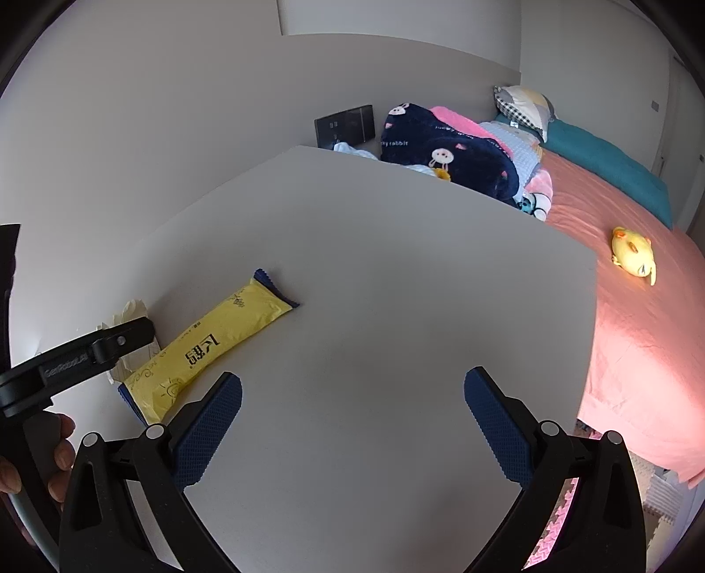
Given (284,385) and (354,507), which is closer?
(354,507)

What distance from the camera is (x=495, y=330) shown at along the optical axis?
0.17m

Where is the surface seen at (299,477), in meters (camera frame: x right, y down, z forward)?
(-0.029, 0.100, 0.124)

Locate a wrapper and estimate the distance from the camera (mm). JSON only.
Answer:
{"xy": [212, 344], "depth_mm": 156}

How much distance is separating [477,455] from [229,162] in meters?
0.46

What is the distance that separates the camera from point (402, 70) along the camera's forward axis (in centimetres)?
50.7

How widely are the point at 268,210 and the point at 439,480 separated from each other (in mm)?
302

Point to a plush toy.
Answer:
(635, 256)

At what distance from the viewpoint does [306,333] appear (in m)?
0.18

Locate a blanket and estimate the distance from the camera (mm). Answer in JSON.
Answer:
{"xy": [445, 154], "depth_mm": 438}

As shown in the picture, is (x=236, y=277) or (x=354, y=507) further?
(x=236, y=277)

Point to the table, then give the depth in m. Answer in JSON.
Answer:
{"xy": [397, 273], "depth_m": 0.213}

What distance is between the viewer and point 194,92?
9.53 inches

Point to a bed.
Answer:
(639, 353)

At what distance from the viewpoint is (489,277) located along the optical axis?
20.4 cm

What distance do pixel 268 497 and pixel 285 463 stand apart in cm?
2.4

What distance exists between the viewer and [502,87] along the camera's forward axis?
3.569ft

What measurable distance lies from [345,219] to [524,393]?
8.73 inches

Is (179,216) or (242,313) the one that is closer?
(242,313)

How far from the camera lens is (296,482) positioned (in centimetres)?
12.2

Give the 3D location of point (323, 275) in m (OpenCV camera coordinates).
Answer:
(-0.023, -0.017, 0.218)

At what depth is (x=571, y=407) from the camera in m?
0.13
